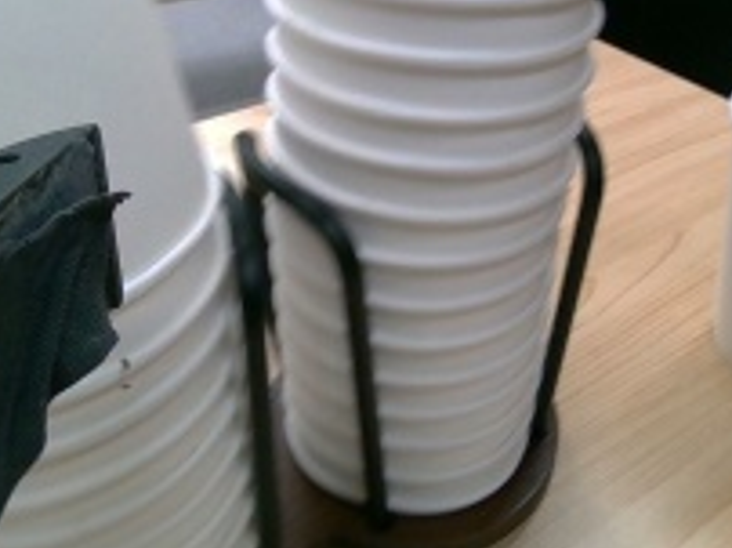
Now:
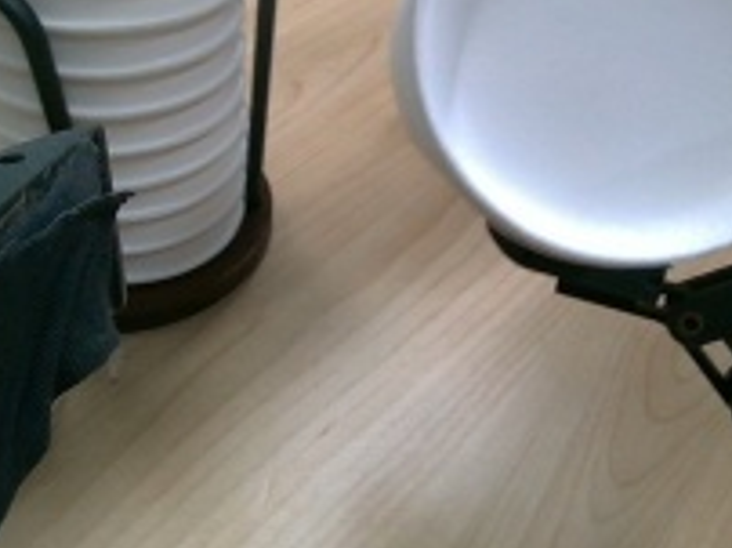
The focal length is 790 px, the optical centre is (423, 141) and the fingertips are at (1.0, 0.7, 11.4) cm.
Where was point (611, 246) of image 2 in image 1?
out of view
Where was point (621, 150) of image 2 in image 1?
out of view
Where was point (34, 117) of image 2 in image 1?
[338, 339]
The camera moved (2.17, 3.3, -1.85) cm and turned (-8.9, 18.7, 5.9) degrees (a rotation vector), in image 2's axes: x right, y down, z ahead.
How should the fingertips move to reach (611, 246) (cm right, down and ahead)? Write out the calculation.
Same point in image 1: out of view, so can't triangulate
Depth by eye ≈ 11.9 cm
Right of the camera = (x - centre x) · depth / focal length = (611 - 423) · 11.9 / 790 = 2.8 cm
Down from the camera = (y - centre y) · depth / focal length = (246 - 141) · 11.9 / 790 = 1.6 cm
Offset = (right, down, depth) - fingertips = (2.8, 1.6, 11.9) - (1.0, 0.7, 11.4) = (1.8, 0.9, 0.5) cm
Between the fingers? yes
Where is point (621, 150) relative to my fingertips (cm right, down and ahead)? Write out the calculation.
Same point in image 1: out of view, so can't triangulate
Depth by eye ≈ 12.3 cm
Right of the camera = (x - centre x) · depth / focal length = (621 - 423) · 12.3 / 790 = 3.1 cm
Down from the camera = (y - centre y) · depth / focal length = (150 - 141) · 12.3 / 790 = 0.1 cm
Offset = (right, down, depth) - fingertips = (3.1, 0.1, 12.3) - (1.0, 0.7, 11.4) = (2.1, -0.6, 0.9) cm
Between the fingers? maybe
